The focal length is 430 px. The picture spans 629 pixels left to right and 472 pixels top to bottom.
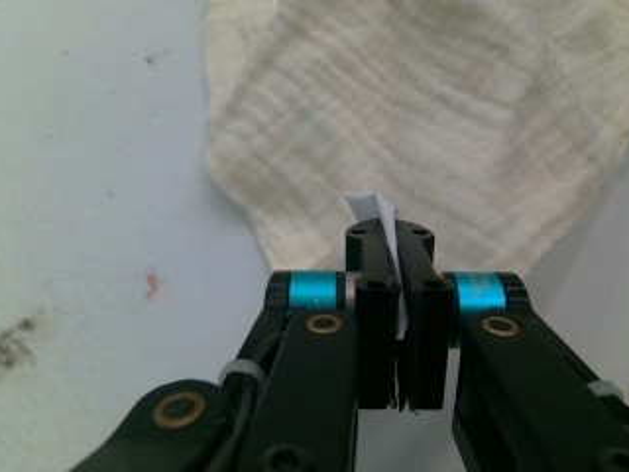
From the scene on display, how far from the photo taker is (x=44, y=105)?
0.237 metres

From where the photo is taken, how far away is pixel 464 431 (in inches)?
2.89

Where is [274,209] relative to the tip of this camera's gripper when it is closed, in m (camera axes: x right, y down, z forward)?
(-0.034, -0.018, 0.062)

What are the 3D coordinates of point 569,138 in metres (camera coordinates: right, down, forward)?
(0.103, -0.039, 0.165)

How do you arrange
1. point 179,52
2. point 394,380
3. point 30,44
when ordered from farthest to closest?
point 30,44, point 179,52, point 394,380

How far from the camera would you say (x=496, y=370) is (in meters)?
0.060

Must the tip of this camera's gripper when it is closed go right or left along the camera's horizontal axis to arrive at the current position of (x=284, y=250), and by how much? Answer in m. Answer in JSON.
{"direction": "left", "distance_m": 0.029}

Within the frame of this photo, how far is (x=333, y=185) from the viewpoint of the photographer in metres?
0.171

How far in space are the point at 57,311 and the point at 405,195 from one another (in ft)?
0.468

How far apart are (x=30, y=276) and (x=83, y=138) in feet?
0.242

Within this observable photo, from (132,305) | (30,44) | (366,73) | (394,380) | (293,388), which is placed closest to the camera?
(293,388)

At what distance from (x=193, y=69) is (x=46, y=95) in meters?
0.083

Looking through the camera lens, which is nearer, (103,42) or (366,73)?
(366,73)

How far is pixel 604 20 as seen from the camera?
18.9 cm

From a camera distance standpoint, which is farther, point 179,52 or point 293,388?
point 179,52

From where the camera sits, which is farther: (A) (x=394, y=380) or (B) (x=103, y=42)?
(B) (x=103, y=42)

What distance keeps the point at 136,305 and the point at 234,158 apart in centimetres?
7.0

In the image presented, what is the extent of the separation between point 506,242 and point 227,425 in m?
0.121

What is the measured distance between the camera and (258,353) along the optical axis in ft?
0.244

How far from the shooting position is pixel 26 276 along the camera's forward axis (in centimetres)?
18.2

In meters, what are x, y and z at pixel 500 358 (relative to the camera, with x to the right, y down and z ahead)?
(0.028, 0.019, 0.062)

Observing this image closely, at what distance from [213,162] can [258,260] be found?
50 mm

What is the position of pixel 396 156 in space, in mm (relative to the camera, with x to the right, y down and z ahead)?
(34, -33, 175)

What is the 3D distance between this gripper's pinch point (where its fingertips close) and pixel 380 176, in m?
0.068

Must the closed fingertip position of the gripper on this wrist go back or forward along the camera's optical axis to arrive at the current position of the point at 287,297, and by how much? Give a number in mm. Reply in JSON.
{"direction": "back", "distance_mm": 26}

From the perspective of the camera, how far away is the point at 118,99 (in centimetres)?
22.8

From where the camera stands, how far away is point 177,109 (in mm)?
216
